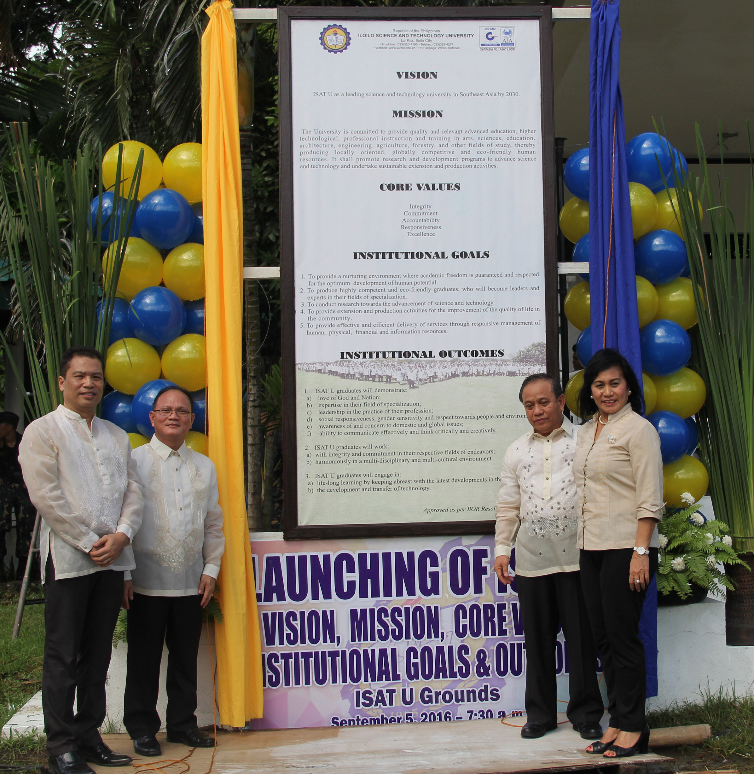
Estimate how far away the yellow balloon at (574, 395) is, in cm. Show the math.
Opposite edges: (581, 369), (576, 415)
True size ≈ 23.9 cm
Apparent size = √((581 − 576)² + (415 − 369)²) = 46 px
Focal length ≈ 760 px
Depth = focal length × true size / apparent size = 760 × 23.9 / 46 = 394.9 cm
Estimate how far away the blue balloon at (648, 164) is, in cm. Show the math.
Opposite edges: (655, 132), (655, 193)
True size ≈ 31.4 cm
Apparent size = 193 − 132 = 61 px
Depth = focal length × true size / apparent size = 760 × 31.4 / 61 = 391.2 cm
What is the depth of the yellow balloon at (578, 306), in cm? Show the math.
Opposite edges: (581, 281), (582, 330)
True size ≈ 26.0 cm
Apparent size = √((582 − 581)² + (330 − 281)²) = 49 px
Depth = focal length × true size / apparent size = 760 × 26.0 / 49 = 403.3 cm
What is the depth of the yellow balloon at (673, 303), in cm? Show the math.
Opposite edges: (684, 277), (685, 329)
True size ≈ 26.4 cm
Apparent size = √((685 − 684)² + (329 − 277)²) = 52 px
Depth = focal length × true size / apparent size = 760 × 26.4 / 52 = 385.8 cm
